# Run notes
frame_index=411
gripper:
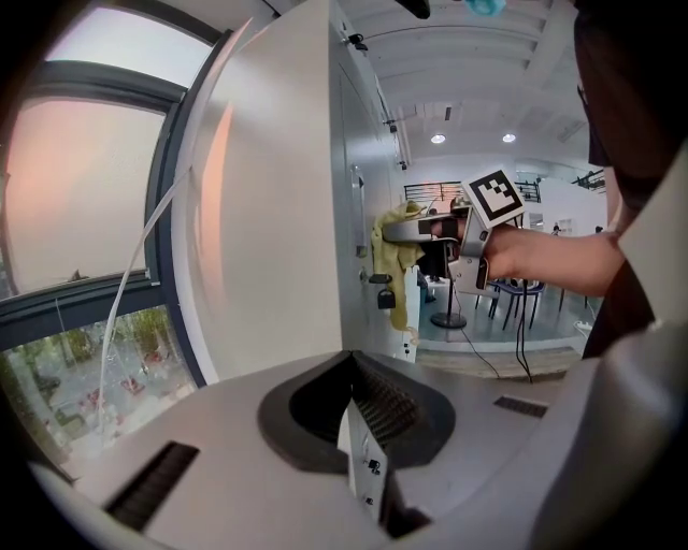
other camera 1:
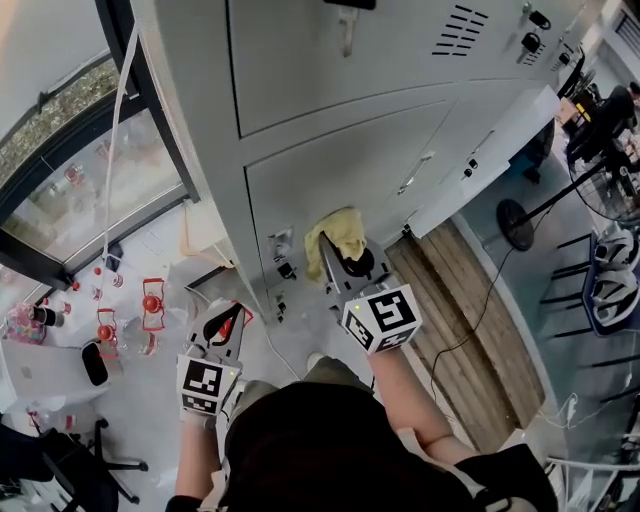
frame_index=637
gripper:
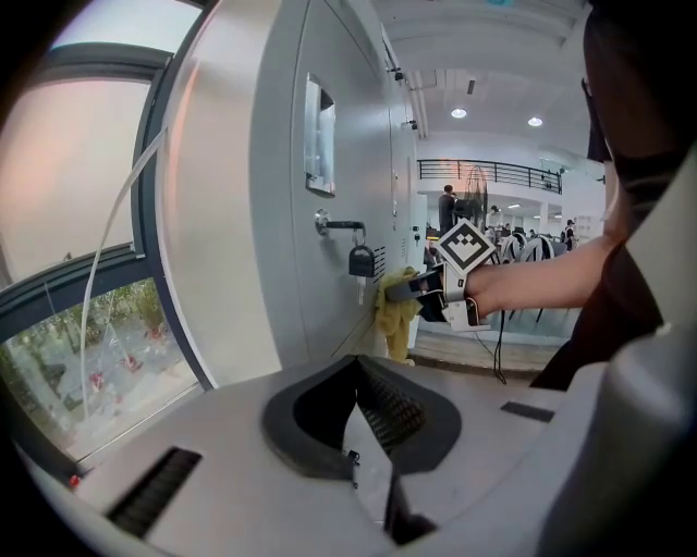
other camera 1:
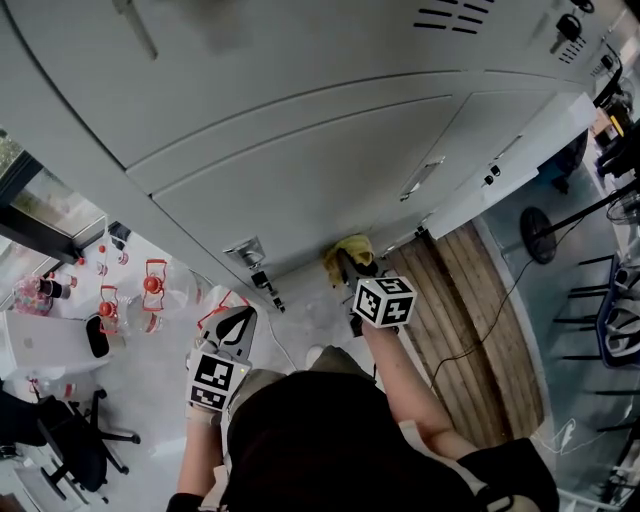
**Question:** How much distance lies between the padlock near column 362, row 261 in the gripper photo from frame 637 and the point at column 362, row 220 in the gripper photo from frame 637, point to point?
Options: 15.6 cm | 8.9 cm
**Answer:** 8.9 cm

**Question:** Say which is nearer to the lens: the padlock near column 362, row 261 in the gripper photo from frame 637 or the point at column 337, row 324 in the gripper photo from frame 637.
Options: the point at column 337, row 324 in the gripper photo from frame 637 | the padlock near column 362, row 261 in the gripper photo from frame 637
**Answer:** the padlock near column 362, row 261 in the gripper photo from frame 637

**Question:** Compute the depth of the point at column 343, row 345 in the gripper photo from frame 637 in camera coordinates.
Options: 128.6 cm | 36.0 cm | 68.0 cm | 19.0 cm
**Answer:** 19.0 cm

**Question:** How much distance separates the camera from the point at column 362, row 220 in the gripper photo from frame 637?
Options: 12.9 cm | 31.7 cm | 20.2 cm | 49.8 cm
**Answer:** 20.2 cm

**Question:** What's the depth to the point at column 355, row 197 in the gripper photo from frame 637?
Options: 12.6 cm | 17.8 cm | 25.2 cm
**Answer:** 17.8 cm

